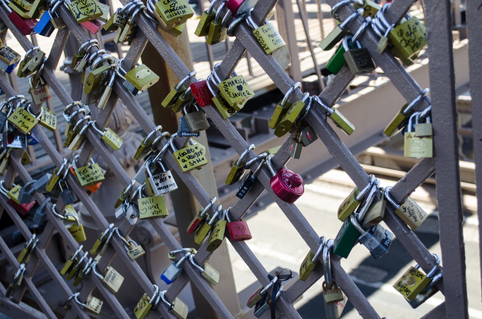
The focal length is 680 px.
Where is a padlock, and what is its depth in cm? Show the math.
Pixel: (270, 40)
Opposite edges: (247, 10), (289, 63)
Apparent span = √((289 − 247)² + (63 − 10)²) = 68 px
True span ≈ 8.1 cm
Depth = focal length × true span / apparent span = 680 × 8.1 / 68 = 81.0 cm
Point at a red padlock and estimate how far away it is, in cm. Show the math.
Pixel: (286, 183)
Opposite edges: (266, 159), (298, 198)
Apparent span = √((298 − 266)² + (198 − 159)²) = 50 px
True span ≈ 6.4 cm
Depth = focal length × true span / apparent span = 680 × 6.4 / 50 = 87.0 cm
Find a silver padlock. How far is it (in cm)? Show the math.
Pixel: (174, 270)
Opposite edges: (164, 282), (189, 252)
Apparent span = √((189 − 164)² + (282 − 252)²) = 39 px
True span ≈ 6.0 cm
Depth = focal length × true span / apparent span = 680 × 6.0 / 39 = 104.6 cm
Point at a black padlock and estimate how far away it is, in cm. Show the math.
Pixel: (248, 180)
Opposite edges: (238, 197), (263, 159)
Apparent span = √((263 − 238)² + (197 − 159)²) = 45 px
True span ≈ 6.2 cm
Depth = focal length × true span / apparent span = 680 × 6.2 / 45 = 93.7 cm
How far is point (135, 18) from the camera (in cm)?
91.4
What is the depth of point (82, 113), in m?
1.082
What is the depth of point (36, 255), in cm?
136.8
